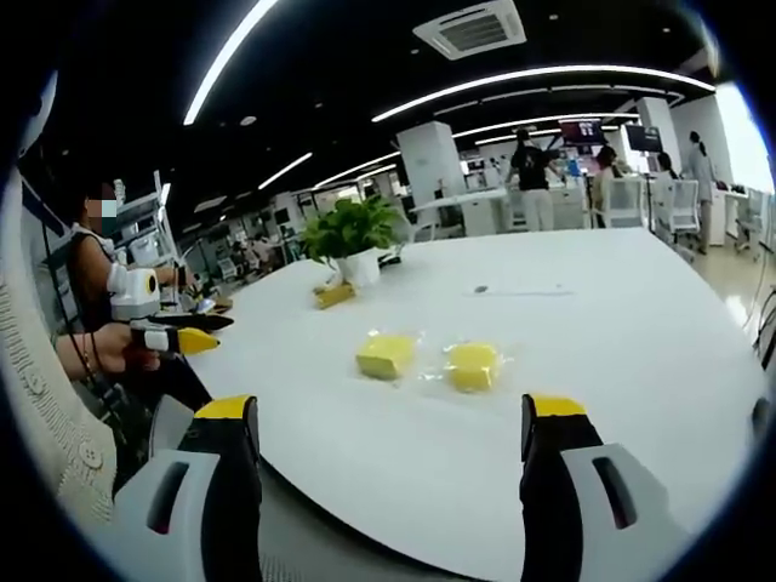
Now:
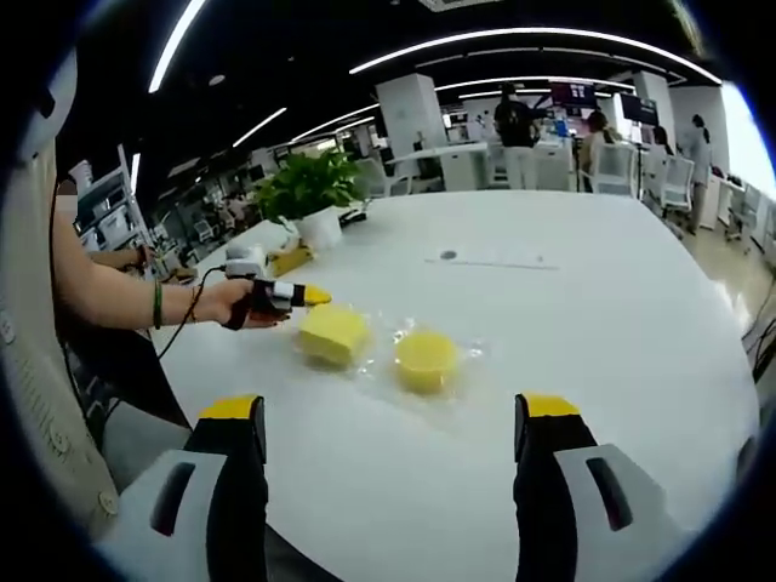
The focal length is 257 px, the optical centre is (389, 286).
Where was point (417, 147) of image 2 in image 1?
[438, 195]
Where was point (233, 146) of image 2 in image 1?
[258, 188]
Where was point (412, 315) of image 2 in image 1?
[453, 339]
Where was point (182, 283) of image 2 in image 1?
[217, 311]
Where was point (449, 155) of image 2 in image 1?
[469, 203]
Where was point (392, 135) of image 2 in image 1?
[413, 183]
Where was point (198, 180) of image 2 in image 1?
[222, 218]
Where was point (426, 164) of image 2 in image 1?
[447, 212]
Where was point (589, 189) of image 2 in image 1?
[603, 225]
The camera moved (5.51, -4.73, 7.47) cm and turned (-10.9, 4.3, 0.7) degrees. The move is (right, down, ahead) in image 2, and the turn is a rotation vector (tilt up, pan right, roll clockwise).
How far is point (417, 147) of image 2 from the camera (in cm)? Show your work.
Same point in image 1: (438, 195)
Lens distortion: too large to triangulate
Depth by eye ≈ 480.3 cm
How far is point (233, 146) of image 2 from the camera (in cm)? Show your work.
Same point in image 1: (258, 188)
Lens distortion: too large to triangulate
Depth by eye ≈ 461.4 cm
